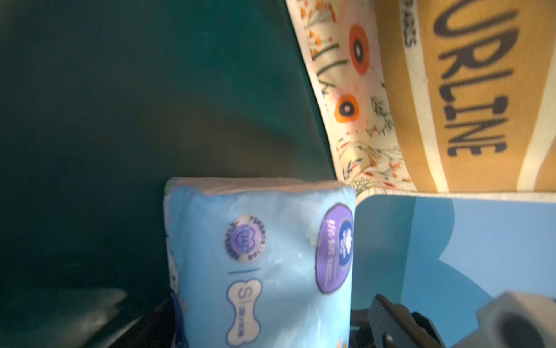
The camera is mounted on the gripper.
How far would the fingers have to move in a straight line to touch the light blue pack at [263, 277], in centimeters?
2.7 cm
